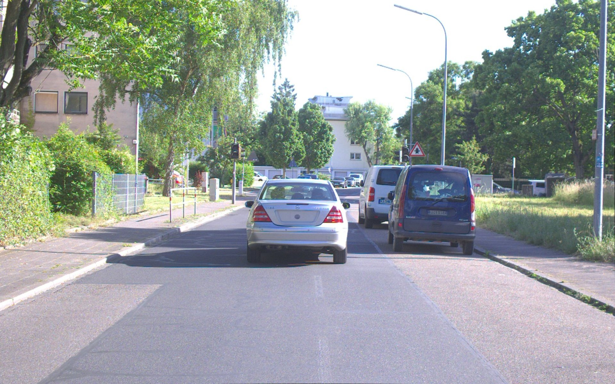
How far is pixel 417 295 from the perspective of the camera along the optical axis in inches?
550

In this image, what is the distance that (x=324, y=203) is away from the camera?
1725cm

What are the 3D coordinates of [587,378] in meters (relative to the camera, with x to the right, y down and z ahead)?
(2.19, 1.47, 8.54)

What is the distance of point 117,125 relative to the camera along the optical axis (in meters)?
59.8

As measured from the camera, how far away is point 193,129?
2019 inches

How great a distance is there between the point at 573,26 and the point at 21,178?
50637 mm

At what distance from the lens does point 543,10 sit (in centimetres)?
6983

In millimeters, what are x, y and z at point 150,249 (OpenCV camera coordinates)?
(-3059, 1203, 21659)

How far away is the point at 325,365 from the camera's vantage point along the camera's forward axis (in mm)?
8707

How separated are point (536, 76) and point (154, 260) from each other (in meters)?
49.0

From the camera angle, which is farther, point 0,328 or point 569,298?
point 569,298

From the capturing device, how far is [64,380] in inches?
313

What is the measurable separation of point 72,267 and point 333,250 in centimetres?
419

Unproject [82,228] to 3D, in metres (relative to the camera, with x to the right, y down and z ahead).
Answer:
(-5.20, 0.92, 25.59)

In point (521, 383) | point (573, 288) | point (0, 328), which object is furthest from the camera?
point (573, 288)

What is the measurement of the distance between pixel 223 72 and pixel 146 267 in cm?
3192

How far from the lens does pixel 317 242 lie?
1715 cm

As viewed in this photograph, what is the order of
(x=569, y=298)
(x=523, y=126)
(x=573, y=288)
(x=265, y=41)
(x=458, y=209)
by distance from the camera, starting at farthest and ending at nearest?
(x=523, y=126), (x=265, y=41), (x=458, y=209), (x=573, y=288), (x=569, y=298)

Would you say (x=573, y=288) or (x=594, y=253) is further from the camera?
(x=594, y=253)

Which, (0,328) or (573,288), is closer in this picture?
(0,328)

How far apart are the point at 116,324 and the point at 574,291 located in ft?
23.6

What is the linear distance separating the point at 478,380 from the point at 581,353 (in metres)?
1.83

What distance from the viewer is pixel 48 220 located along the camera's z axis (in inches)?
880
